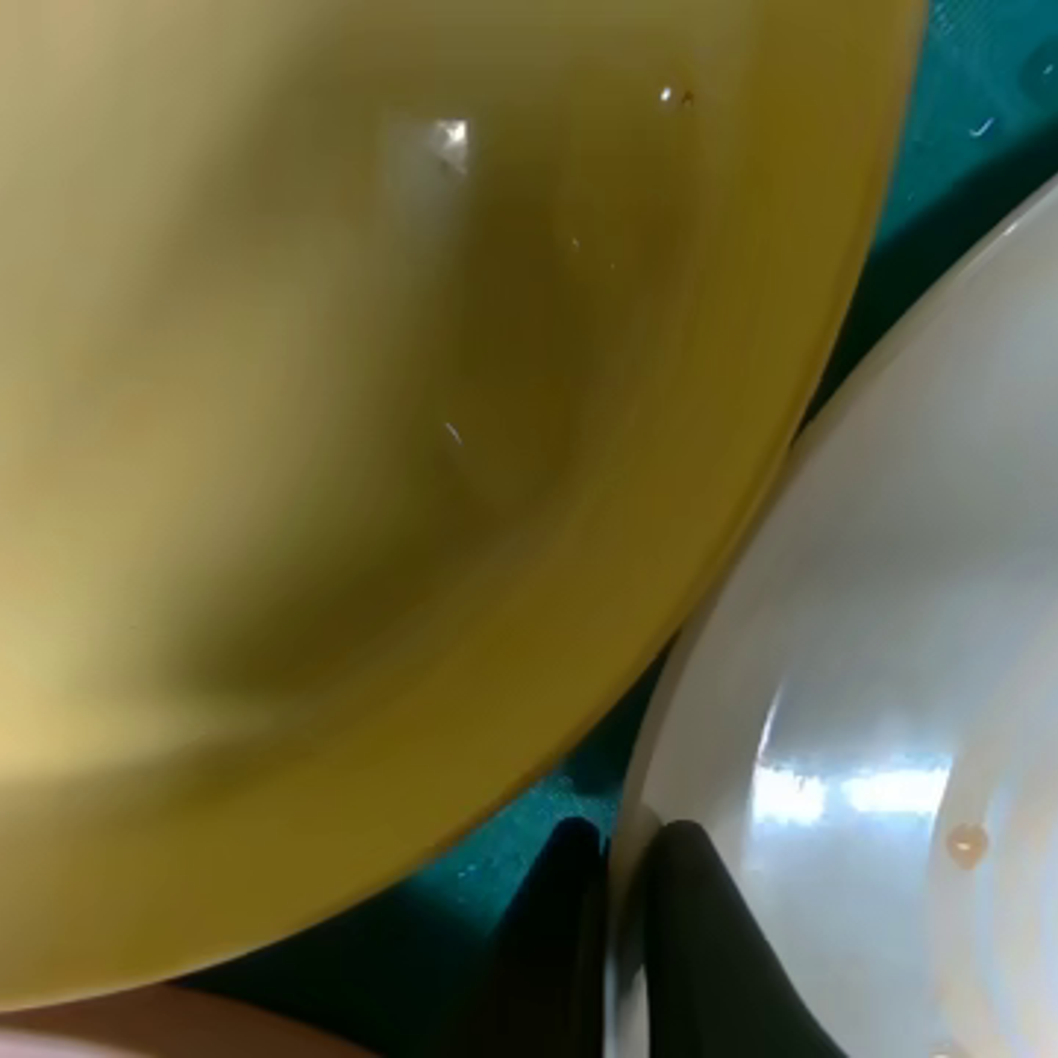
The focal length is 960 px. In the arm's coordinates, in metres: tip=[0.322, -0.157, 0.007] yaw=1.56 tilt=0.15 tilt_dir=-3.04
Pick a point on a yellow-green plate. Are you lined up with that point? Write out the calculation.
Yellow-green plate: pixel (213, 442)
Where the gripper would land: (619, 825)
Offset right in the picture: about -0.037 m
Offset up in the picture: about 0.042 m
Picture right, in the arm's axes = (cos(yaw), sin(yaw)) = (cos(1.56), sin(1.56)) = (0.011, 1.000)
Picture up, in the arm's axes = (-sin(yaw), cos(yaw)) = (-1.000, 0.011)
Move = offset right * picture right + offset up * picture up = -0.037 * (0.011, 1.000) + 0.042 * (-1.000, 0.011) = (-0.042, -0.037) m
Goal = tip + move = (0.322, -0.157) + (-0.042, -0.037) = (0.280, -0.194) m
Length of the move = sqrt((-0.042)^2 + (-0.037)^2) = 0.056 m
Lined up (within 0.02 m)? 0.056 >= 0.02, so no
